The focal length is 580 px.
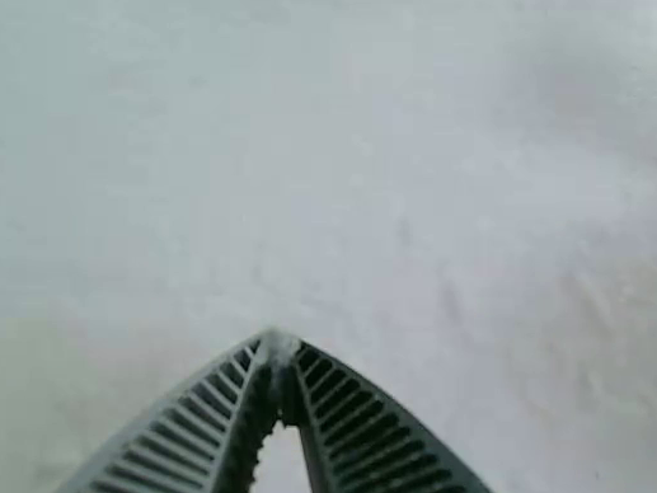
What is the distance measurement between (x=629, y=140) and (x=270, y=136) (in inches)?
5.85

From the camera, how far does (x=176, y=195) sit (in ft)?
0.778

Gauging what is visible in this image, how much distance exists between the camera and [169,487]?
84mm

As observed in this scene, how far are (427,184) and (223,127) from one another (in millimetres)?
95

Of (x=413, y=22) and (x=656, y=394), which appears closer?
(x=656, y=394)

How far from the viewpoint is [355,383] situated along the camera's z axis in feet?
0.360

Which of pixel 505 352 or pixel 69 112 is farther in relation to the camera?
pixel 69 112

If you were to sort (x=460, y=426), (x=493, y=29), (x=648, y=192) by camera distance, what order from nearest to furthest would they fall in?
(x=460, y=426) < (x=648, y=192) < (x=493, y=29)

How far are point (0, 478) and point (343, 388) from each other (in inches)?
5.40

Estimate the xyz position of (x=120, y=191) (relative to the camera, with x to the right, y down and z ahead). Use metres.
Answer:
(-0.088, -0.023, 0.239)

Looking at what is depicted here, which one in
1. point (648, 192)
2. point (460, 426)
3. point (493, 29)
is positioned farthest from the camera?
point (493, 29)

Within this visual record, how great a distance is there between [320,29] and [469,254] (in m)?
0.150

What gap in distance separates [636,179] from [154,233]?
18.9cm

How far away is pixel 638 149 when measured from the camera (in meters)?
0.239

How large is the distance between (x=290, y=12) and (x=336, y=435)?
0.260m

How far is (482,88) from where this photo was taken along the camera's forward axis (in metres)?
0.263

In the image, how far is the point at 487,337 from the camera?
0.197 meters

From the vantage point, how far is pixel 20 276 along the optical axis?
219mm

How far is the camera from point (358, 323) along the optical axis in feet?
0.663

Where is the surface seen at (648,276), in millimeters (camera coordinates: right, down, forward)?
(111, 10, 208)

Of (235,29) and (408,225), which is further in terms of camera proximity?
(235,29)

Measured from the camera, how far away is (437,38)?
0.285m

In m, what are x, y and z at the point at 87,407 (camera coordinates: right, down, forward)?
(-0.080, 0.053, 0.190)
